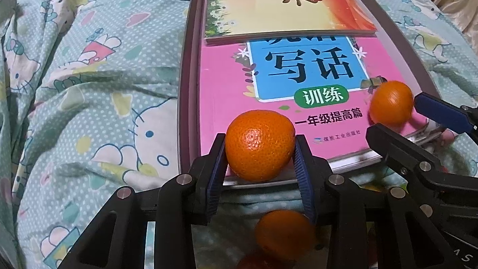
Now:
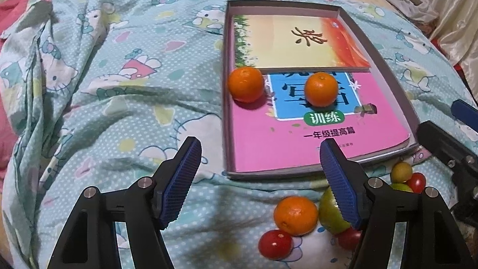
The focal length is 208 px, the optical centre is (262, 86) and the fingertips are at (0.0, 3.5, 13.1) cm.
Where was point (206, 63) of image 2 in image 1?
[170, 34]
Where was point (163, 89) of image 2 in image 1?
[116, 72]
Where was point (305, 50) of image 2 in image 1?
[294, 11]
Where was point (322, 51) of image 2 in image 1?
[316, 11]
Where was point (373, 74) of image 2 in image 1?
[381, 39]
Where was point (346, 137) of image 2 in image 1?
[351, 122]
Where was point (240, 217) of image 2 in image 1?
[209, 240]
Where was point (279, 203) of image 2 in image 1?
[260, 221]
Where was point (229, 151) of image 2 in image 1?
[193, 146]
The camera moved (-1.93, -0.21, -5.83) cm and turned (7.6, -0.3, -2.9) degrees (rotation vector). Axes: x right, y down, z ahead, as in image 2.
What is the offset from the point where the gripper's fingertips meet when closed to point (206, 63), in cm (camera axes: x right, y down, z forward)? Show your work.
In image 1: (170, 34)
Lens distortion: too large to triangulate
Depth by eye ≈ 25.7 cm
Right of the camera ≈ -7.1 cm
Down from the camera ≈ -3.0 cm
Offset = (right, down, depth) − fingertips = (-7.1, -3.0, 25.7) − (0.0, 3.5, 13.1) = (-7.1, -6.5, 12.6) cm
Between the fingers? no
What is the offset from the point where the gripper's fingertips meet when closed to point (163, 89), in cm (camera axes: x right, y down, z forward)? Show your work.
In image 1: (116, 72)
Lens distortion: too large to triangulate
Depth by eye ≈ 21.2 cm
Right of the camera ≈ -11.0 cm
Down from the camera ≈ 0.3 cm
Offset = (right, down, depth) − fingertips = (-11.0, 0.3, 21.2) − (0.0, 3.5, 13.1) = (-11.0, -3.2, 8.1) cm
Between the fingers? no
